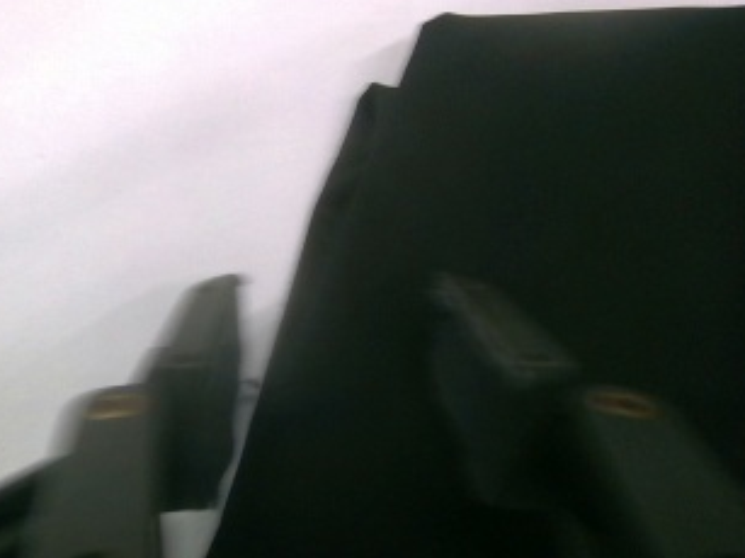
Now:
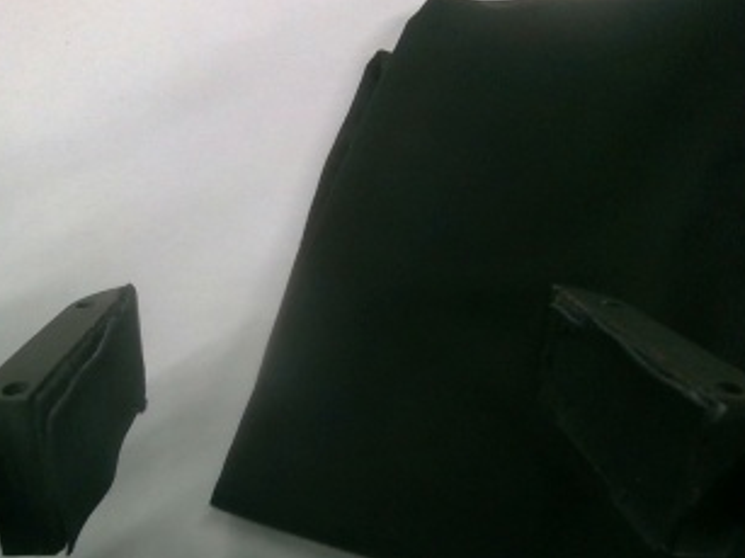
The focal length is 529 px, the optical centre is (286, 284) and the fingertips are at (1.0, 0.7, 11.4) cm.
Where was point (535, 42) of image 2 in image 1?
[544, 61]
